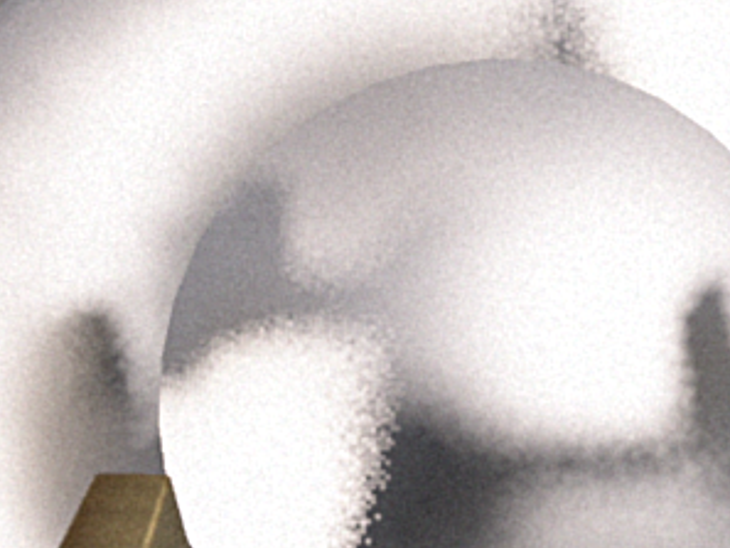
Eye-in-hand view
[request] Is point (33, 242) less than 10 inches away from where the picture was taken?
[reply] Yes
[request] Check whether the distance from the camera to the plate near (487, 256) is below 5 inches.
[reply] No
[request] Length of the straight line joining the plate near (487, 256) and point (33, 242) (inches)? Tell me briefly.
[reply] Close to 3.1 inches.
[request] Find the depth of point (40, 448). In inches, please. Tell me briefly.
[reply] I'd estimate 7.9 inches.
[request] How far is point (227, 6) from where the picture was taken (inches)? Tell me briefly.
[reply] About 7.5 inches.
